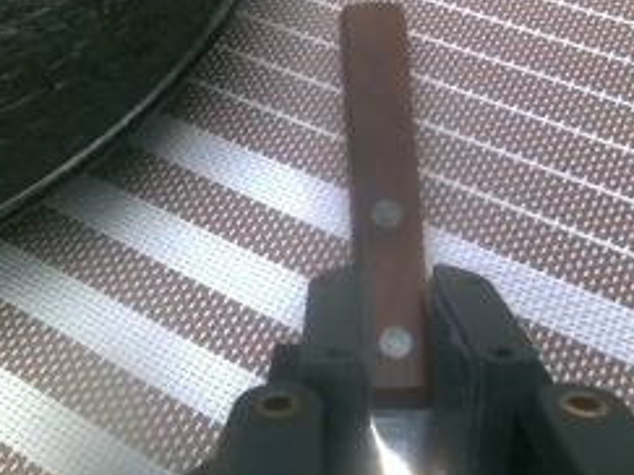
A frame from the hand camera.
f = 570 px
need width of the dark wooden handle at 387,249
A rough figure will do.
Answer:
1 centimetre
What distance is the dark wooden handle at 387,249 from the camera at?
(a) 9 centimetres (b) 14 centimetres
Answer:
a
